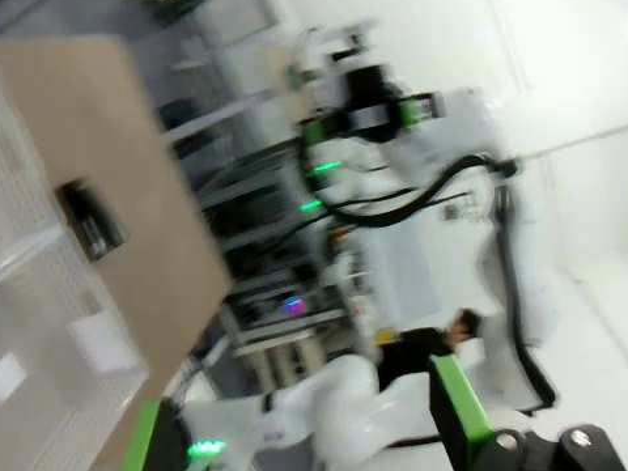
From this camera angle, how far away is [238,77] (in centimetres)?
396.6

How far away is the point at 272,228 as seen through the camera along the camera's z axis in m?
2.505

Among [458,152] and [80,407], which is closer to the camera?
[80,407]

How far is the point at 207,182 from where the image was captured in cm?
297.3

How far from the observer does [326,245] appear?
2.640m

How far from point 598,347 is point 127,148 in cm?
370.0

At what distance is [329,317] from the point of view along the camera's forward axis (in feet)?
9.258

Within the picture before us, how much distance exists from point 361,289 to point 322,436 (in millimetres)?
1913

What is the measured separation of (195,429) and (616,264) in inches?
175.91

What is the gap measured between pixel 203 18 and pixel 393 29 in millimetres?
1621

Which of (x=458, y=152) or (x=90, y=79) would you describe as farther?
(x=90, y=79)

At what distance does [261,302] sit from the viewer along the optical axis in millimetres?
2922

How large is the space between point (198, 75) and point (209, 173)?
3.396 ft

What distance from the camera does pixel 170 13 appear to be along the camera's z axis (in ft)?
10.403

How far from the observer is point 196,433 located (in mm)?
868

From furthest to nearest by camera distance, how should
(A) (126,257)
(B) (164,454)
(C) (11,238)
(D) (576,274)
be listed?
1. (D) (576,274)
2. (A) (126,257)
3. (C) (11,238)
4. (B) (164,454)

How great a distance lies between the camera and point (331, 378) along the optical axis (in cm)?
86.2

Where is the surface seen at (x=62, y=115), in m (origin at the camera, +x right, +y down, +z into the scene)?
(-0.381, -0.186, 0.640)

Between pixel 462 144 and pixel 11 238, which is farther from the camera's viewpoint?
pixel 462 144

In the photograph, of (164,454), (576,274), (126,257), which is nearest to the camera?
(164,454)

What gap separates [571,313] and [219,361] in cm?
302.4

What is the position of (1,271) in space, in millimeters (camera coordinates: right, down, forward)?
(-297, 33, 385)

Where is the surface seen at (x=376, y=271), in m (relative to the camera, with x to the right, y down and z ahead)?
(0.348, 0.199, 2.638)
